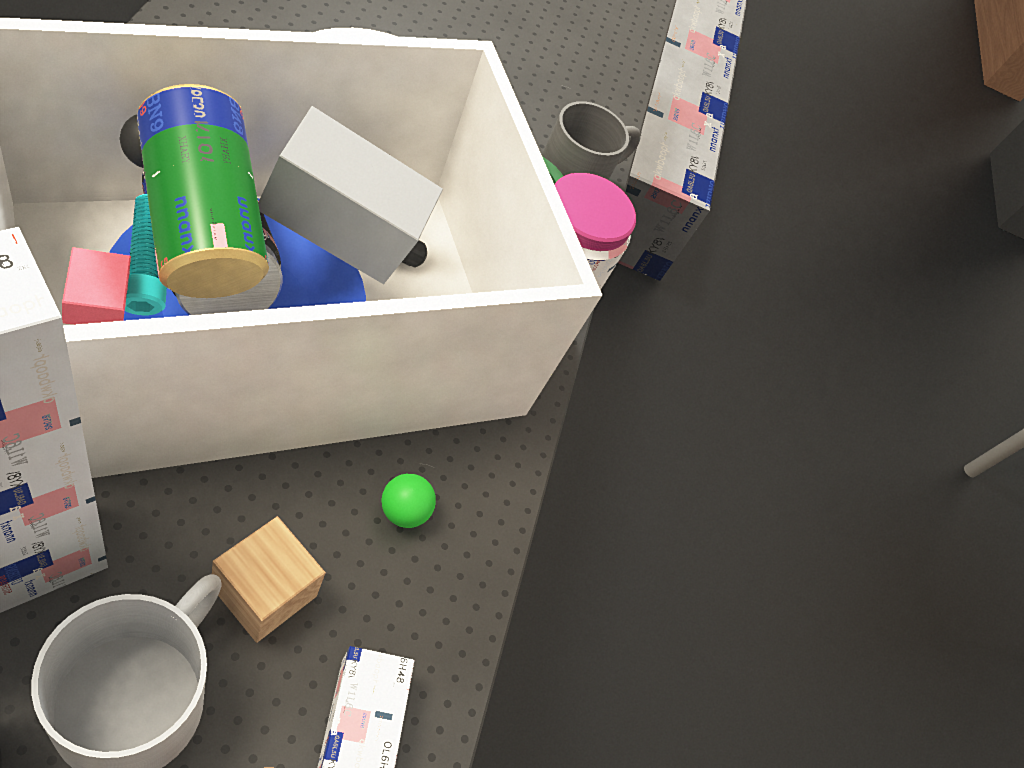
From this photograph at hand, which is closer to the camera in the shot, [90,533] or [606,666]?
[90,533]

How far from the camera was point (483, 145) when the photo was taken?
0.743 meters

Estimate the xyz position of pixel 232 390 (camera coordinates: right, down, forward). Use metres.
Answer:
(-0.181, 0.004, 0.574)

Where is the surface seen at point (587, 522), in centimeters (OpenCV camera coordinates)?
(12.3, 22.6, 144.5)

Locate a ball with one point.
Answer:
(408, 500)

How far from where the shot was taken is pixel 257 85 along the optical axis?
682mm

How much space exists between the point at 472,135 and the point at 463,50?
0.072 m

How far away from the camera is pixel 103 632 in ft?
1.775

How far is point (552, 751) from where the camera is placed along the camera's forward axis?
4.053 feet

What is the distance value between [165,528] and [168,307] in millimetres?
183

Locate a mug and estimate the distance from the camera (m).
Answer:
(593,136), 0.910 m

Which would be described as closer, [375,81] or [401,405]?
[401,405]

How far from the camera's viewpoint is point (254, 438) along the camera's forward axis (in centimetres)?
63.9

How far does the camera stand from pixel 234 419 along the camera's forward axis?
1.990ft

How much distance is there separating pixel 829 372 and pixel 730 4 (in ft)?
2.890

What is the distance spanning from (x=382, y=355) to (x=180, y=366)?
0.129 metres

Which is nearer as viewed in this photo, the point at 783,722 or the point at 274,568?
the point at 274,568

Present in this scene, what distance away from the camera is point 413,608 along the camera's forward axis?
635 millimetres

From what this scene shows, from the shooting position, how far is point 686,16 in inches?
76.19
